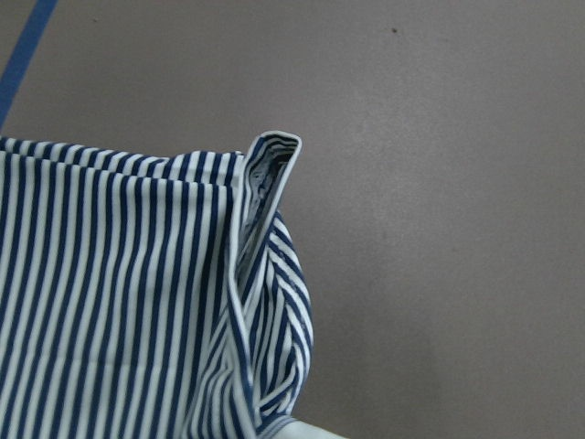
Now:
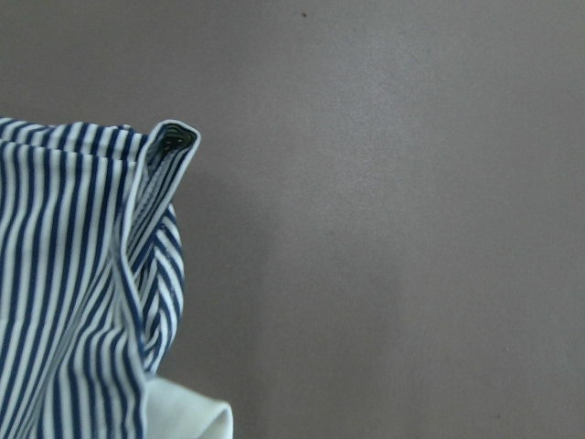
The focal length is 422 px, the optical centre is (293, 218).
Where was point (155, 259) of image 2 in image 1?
[280, 288]
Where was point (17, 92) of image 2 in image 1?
[126, 128]
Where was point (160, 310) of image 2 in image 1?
[294, 344]
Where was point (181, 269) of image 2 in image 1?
[307, 298]
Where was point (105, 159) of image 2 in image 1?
[225, 187]
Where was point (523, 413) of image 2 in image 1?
out of view
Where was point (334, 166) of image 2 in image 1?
[448, 183]
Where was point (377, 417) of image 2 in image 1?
out of view
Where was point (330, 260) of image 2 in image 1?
[458, 282]
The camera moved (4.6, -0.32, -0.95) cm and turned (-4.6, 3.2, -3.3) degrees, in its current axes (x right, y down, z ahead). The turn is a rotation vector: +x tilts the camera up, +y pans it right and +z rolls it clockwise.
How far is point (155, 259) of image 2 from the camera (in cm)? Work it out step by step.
In image 1: (280, 288)
Lens distortion: small
Corrected for the turn = (280, 288) rotated by (4.6, -3.2, 3.3) degrees = (254, 252)
Disparity in x = 254 - 155 = 99 px
Pixels from centre = 254 - 293 = -39 px
Depth = (focal length * move right - pixels from centre * move ahead) / disparity = (422 * 4.6 - (-39) * (-0.95)) / 99 = (1941.2 - 37.05) / 99 = 1904.15 / 99 = 19.2 cm
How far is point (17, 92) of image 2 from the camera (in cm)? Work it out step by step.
In image 1: (126, 128)
Lens distortion: small
Corrected for the turn = (126, 128) rotated by (4.6, -3.2, 3.3) degrees = (101, 79)
Disparity in x = 101 - 17 = 84 px
Pixels from centre = 101 - 293 = -192 px
Depth = (focal length * move right - pixels from centre * move ahead) / disparity = (422 * 4.6 - (-192) * (-0.95)) / 84 = (1941.2 - 182.4) / 84 = 1758.8 / 84 = 20.9 cm
